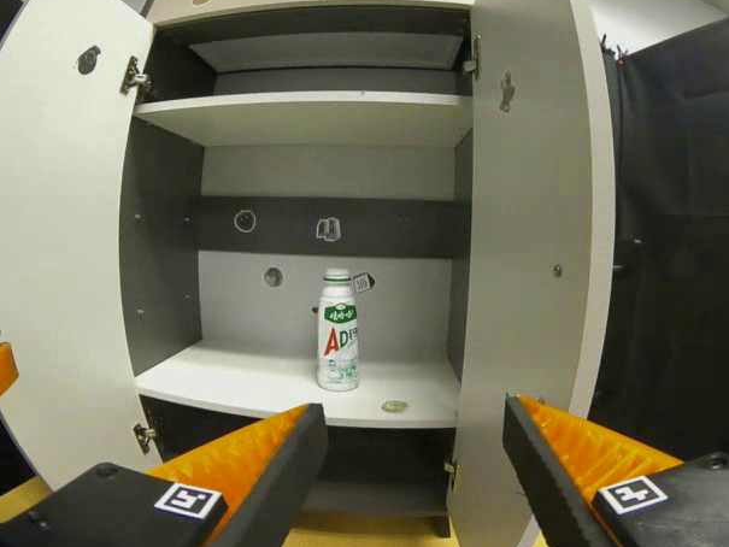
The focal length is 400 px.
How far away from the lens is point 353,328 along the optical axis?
0.573 meters

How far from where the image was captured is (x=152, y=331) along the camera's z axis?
55.1cm

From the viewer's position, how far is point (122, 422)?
0.424m

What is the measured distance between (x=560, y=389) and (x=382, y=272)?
0.555 meters

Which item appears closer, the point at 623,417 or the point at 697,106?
the point at 697,106

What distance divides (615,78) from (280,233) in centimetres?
122.0

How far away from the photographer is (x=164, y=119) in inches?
18.88

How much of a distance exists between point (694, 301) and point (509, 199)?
84.4 cm

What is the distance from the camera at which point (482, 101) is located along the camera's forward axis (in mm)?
374

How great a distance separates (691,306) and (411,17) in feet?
3.228

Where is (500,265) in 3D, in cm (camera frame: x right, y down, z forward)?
(12.0, -0.6, 32.9)

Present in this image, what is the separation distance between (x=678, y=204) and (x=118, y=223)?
48.00 inches

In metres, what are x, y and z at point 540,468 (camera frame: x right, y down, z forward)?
(0.050, 0.069, 0.095)

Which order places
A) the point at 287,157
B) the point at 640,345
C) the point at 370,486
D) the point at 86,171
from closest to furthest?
the point at 86,171, the point at 370,486, the point at 287,157, the point at 640,345

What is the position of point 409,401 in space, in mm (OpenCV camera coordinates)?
(61, 215, 540)

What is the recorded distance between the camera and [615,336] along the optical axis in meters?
0.995

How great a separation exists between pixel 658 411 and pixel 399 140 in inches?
41.67

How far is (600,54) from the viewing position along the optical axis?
15.6 cm

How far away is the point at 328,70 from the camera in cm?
65.9

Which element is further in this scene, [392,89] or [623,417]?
[623,417]

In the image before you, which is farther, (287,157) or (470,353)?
(287,157)

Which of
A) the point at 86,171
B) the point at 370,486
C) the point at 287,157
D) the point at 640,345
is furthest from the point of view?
the point at 640,345

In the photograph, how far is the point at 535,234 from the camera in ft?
0.813
